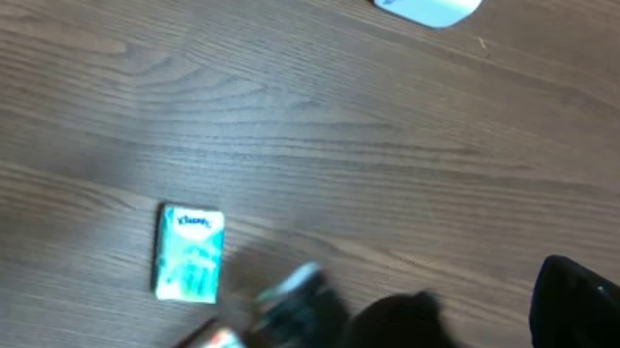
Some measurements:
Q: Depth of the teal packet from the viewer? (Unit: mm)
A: about 419mm
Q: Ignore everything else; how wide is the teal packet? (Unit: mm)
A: about 54mm
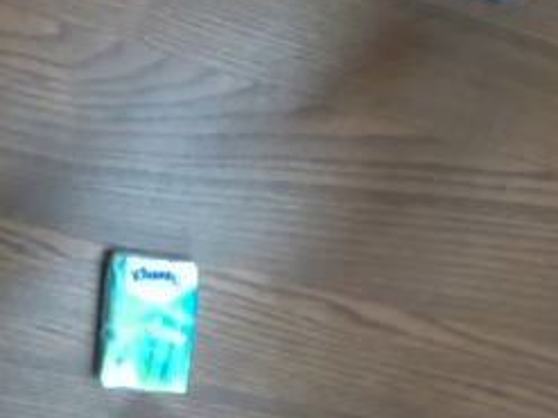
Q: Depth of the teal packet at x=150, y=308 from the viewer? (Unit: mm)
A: about 418mm
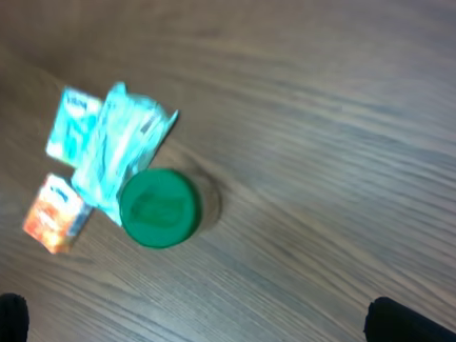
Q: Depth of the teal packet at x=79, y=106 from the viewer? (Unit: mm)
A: about 355mm
